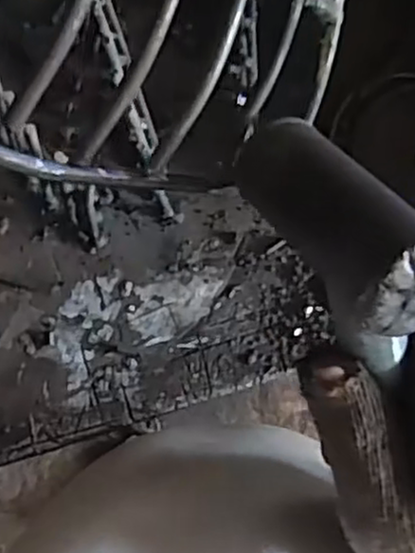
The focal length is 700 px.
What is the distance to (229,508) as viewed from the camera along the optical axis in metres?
0.30

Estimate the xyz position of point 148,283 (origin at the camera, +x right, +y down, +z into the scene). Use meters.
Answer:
(-0.037, 0.005, 0.447)

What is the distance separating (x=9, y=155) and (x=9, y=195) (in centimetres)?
28.2

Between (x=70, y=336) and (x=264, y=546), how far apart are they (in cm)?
20.4

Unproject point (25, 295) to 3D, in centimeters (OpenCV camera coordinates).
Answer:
(-11.3, 1.2, 44.3)

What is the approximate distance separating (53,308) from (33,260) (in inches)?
1.32

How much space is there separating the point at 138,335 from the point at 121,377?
0.03 metres

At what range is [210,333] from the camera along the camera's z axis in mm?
436

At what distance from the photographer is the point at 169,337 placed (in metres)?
0.44

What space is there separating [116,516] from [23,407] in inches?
5.85

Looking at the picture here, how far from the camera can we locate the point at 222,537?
282mm

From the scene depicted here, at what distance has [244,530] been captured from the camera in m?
0.29

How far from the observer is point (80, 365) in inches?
16.97

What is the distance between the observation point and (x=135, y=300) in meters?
0.44

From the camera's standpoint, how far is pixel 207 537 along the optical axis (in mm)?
282

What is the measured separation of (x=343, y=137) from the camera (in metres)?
0.47

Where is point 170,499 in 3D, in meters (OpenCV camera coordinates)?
(-0.016, 0.099, 0.310)
